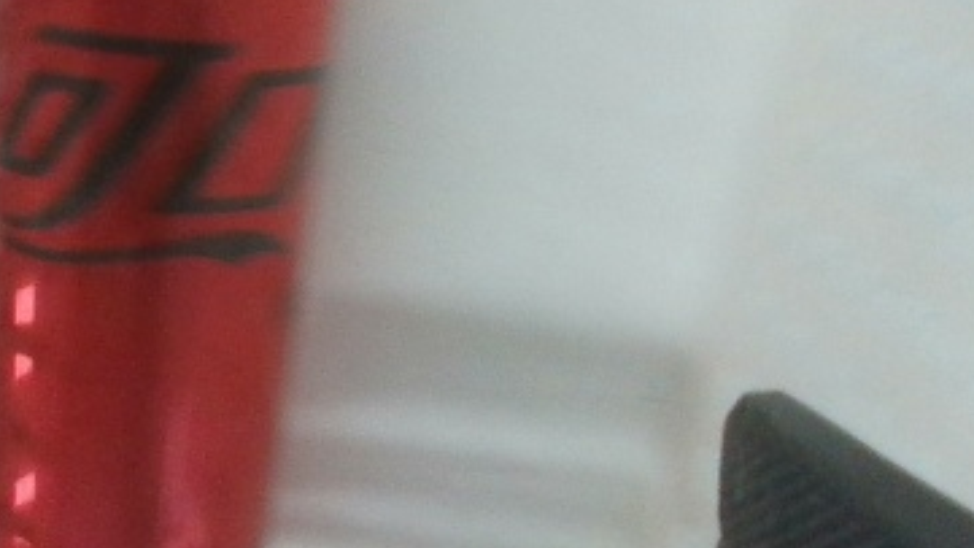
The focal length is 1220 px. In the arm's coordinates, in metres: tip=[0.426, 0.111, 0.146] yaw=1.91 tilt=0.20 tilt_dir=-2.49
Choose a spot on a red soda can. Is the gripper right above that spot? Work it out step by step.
Red soda can: pixel (155, 247)
Where the gripper would land: (381, 245)
Gap right in the picture ≈ -0.036 m
Gap up in the picture ≈ 0.009 m
Picture right, in the arm's axes = (cos(yaw), sin(yaw)) = (cos(1.91), sin(1.91)) = (-0.333, 0.943)
Picture up, in the arm's axes = (-sin(yaw), cos(yaw)) = (-0.943, -0.333)
Move = gap right × picture right + gap up × picture up = -0.036 × (-0.333, 0.943) + 0.009 × (-0.943, -0.333) = (0.004, -0.037) m
Target = tip + move = (0.426, 0.111) + (0.004, -0.037) = (0.430, 0.074) m
Distance to move = √(0.004² + (-0.037)²) = 0.037 m
Lined up (within 0.02 m)? 0.037 ≥ 0.02, so no
